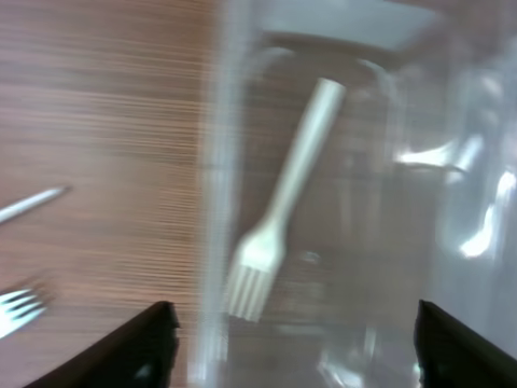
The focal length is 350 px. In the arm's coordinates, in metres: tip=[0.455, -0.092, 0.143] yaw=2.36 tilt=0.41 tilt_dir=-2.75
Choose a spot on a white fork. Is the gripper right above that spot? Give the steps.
White fork: pixel (260, 251)
Spot straight below the gripper: (262, 224)
Offset right in the picture ≈ -0.002 m
Offset up in the picture ≈ -0.019 m
Picture right, in the arm's axes = (cos(yaw), sin(yaw)) = (cos(2.36), sin(2.36)) = (-0.710, 0.704)
Picture up, in the arm's axes = (-sin(yaw), cos(yaw)) = (-0.704, -0.710)
Move = offset right · picture right + offset up · picture up = -0.002 · (-0.710, 0.704) + (-0.019) · (-0.704, -0.710) = (0.015, 0.012) m
Goal = tip + move = (0.455, -0.092) + (0.015, 0.012) = (0.470, -0.080) m
Length of the move = √(0.015² + 0.012²) = 0.019 m
Lined up (within 0.02 m)? 0.019 < 0.02, so yes
